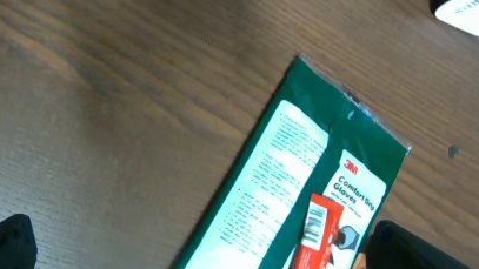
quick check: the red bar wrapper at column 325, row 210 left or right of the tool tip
right
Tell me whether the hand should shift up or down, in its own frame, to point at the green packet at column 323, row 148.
down
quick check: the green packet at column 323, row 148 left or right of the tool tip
right
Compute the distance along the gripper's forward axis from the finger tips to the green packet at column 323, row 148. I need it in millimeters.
194
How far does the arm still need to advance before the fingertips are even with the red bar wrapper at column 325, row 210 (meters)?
0.164
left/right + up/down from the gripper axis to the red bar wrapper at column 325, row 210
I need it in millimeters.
right 97, down 135
